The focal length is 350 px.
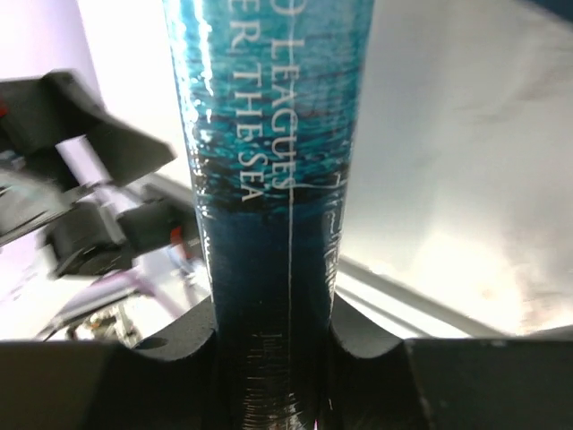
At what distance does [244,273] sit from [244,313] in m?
0.011

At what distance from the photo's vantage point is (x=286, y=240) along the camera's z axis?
0.241 ft

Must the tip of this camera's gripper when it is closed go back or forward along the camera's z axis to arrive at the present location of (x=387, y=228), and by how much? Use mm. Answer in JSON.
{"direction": "forward", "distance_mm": 66}

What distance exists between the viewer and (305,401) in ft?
0.309

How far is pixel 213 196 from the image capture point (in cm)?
7.2

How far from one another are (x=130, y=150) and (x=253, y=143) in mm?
233

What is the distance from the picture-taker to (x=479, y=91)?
0.491 ft

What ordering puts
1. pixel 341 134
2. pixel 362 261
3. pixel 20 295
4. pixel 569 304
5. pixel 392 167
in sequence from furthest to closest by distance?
pixel 20 295
pixel 362 261
pixel 392 167
pixel 569 304
pixel 341 134

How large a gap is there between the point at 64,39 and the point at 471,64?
0.683 m

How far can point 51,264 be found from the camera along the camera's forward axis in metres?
0.399

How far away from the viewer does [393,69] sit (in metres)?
0.178

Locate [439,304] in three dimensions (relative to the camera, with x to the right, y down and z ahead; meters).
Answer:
(0.089, 0.051, 0.201)

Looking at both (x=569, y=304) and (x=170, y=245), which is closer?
(x=569, y=304)

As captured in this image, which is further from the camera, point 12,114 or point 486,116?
point 12,114

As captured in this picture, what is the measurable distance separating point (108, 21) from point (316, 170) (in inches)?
23.60

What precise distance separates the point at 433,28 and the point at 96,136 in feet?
0.805

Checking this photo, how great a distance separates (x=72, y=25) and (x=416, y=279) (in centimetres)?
69.4

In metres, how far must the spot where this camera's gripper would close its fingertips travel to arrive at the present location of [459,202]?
0.096

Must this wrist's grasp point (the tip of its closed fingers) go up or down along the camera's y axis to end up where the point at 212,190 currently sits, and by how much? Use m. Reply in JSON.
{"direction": "up", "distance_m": 0.026}

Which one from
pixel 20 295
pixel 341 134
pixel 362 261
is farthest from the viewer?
pixel 20 295

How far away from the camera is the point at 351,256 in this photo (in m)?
0.249

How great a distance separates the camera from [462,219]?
0.174 metres

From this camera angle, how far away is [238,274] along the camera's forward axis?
78 millimetres

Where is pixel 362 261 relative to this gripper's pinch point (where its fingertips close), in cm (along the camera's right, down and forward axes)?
(5.6, 1.0, 9.3)

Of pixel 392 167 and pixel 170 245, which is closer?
pixel 392 167

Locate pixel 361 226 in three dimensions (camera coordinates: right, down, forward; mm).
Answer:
(51, 7, 232)

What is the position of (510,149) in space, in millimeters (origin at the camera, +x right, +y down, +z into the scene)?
(96, -28, 147)
